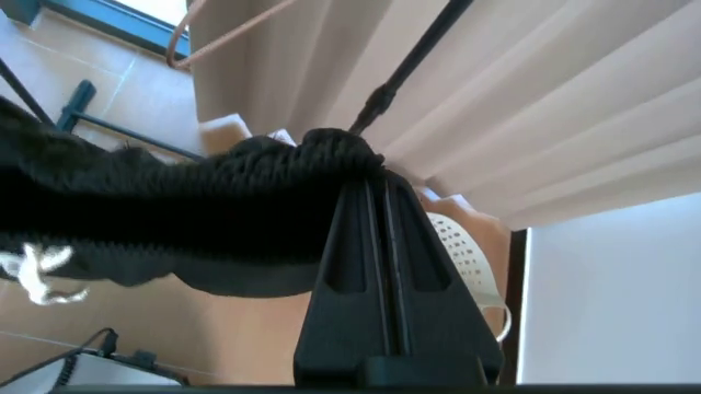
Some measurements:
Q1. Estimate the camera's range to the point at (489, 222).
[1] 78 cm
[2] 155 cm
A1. 2

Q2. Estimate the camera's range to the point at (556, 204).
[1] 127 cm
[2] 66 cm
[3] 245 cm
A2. 1

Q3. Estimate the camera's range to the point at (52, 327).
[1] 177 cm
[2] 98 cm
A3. 2

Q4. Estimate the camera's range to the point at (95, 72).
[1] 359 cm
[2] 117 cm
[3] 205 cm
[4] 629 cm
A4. 2

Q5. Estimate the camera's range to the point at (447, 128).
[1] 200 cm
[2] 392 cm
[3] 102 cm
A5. 3

